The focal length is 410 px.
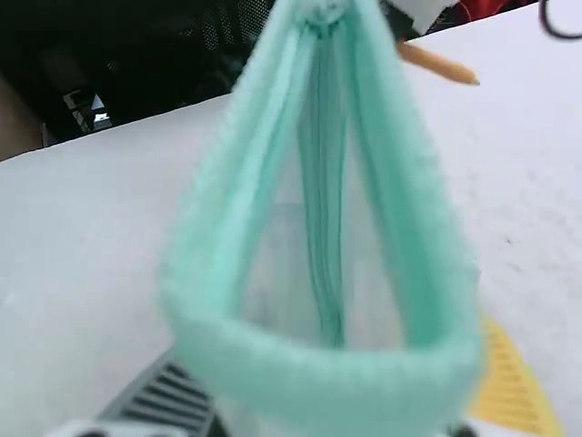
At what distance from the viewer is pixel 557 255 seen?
285 millimetres

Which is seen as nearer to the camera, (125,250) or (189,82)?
(125,250)

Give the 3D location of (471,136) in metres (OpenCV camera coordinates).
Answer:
(0.170, -0.077, 0.386)

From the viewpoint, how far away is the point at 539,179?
0.336 metres

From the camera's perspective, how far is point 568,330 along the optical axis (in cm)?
24.7

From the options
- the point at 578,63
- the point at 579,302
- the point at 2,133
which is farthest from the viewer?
the point at 2,133

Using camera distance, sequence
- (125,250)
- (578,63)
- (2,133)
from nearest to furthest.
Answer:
(125,250)
(578,63)
(2,133)

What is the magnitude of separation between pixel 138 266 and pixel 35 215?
14.6 centimetres

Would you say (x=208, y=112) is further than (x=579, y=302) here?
Yes

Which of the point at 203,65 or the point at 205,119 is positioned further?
the point at 203,65

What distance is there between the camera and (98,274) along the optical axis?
334mm

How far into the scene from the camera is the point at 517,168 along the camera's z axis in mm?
349

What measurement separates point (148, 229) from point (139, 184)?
2.72 inches

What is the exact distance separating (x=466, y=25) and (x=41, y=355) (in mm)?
589

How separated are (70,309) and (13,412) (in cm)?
7.7

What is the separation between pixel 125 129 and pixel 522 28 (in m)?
0.501

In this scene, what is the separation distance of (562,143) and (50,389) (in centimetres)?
44.5

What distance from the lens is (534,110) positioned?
1.312ft

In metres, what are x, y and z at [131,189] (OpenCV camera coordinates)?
(-0.156, -0.028, 0.403)

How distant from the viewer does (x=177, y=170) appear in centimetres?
41.3

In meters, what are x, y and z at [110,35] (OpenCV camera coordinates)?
(-0.241, -0.244, 0.553)

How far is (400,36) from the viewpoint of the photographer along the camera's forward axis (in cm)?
22.6

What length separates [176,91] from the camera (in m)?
0.637
